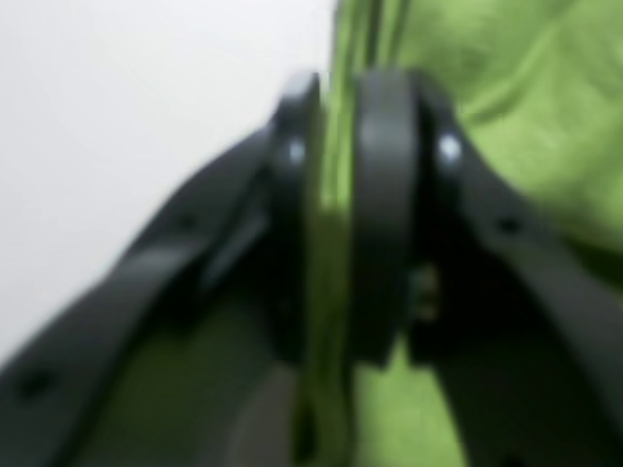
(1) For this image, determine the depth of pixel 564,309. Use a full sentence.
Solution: From the lens, pixel 564,309 is about 7.1 centimeters away.
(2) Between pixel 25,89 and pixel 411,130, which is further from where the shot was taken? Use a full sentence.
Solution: In this photo, of pixel 411,130 and pixel 25,89, the more distant one is pixel 25,89.
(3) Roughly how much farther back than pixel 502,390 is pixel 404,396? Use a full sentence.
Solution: Subtracting the depth of pixel 502,390 from that of pixel 404,396 gives 7.3 centimeters.
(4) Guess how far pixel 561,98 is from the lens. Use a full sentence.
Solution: Looking through the camera, pixel 561,98 is about 13.7 centimeters away.
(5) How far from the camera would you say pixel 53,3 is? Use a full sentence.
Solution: Relative to the camera, pixel 53,3 sits at a depth of 14.4 centimeters.
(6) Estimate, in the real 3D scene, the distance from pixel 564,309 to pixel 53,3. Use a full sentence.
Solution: In the real scene, pixel 564,309 and pixel 53,3 are separated by 12.1 centimeters, point to point.
